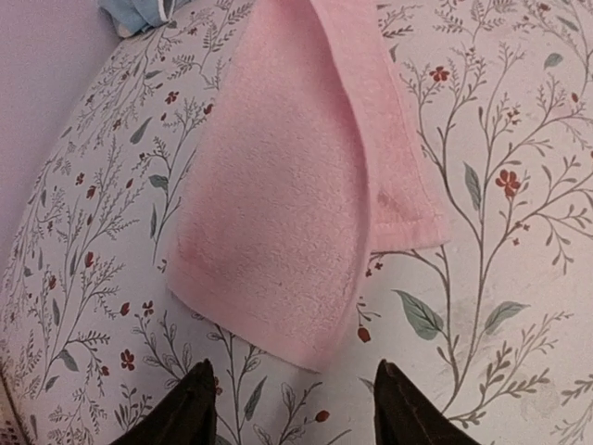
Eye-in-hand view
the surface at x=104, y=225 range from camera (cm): 25
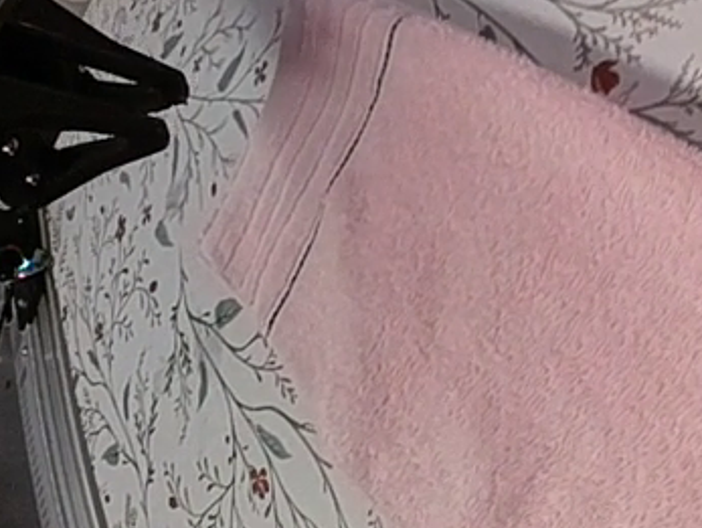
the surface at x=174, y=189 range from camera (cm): 42
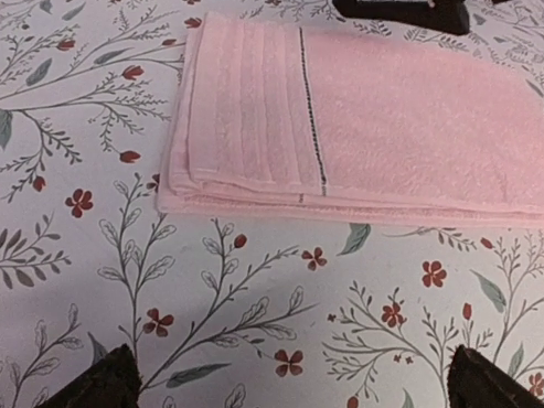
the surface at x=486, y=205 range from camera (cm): 21
